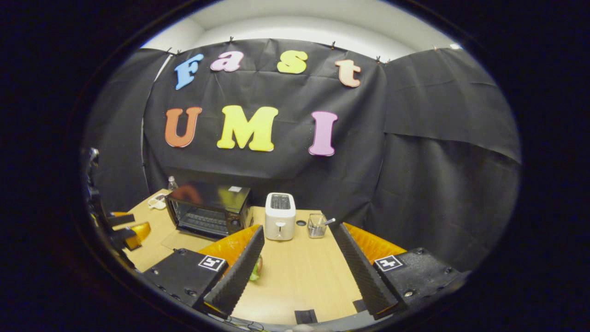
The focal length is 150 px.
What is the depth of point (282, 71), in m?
0.745
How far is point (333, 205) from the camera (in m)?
0.944
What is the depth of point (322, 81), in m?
0.776
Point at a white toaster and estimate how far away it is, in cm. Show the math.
Location: (279, 222)
Edge pixels: (265, 215), (295, 217)
Size in pixels = √((295 − 265)² + (217 − 215)²) = 30 px
Actual size ≈ 11.2 cm
Distance = focal length × actual size / size in pixels = 150 × 11.2 / 30 = 56.0 cm
